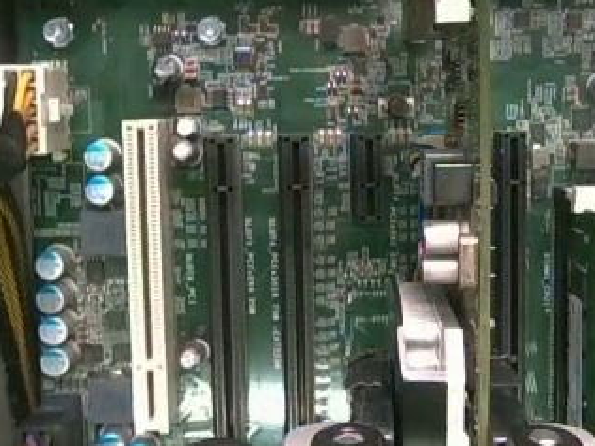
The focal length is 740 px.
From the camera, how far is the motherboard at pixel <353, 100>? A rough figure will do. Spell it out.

twenty-one centimetres

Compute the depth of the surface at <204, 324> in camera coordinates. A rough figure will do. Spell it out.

twenty-two centimetres

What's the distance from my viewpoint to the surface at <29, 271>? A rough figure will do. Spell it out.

twenty-two centimetres

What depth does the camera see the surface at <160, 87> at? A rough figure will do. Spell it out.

twenty-one centimetres

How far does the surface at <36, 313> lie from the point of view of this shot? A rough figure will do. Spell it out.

twenty-two centimetres

